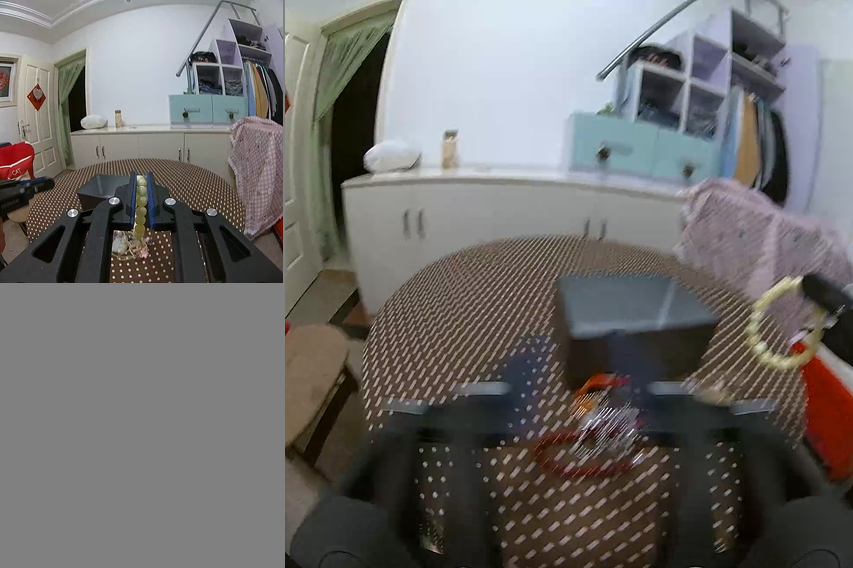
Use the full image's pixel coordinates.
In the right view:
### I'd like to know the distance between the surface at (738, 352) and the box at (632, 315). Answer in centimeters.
Around 17.7 cm.

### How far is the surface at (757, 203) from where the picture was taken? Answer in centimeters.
Around 90.6 cm.

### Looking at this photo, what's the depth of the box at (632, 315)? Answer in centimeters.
Around 21.8 cm.

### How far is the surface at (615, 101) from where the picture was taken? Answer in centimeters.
Around 97.0 cm.

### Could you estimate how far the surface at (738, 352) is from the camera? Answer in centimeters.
Around 27.9 cm.

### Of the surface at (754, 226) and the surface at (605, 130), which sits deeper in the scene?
The surface at (605, 130).

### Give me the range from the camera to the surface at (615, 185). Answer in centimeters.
Around 102.2 cm.

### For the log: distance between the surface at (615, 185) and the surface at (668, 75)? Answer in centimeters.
Around 61.1 cm.

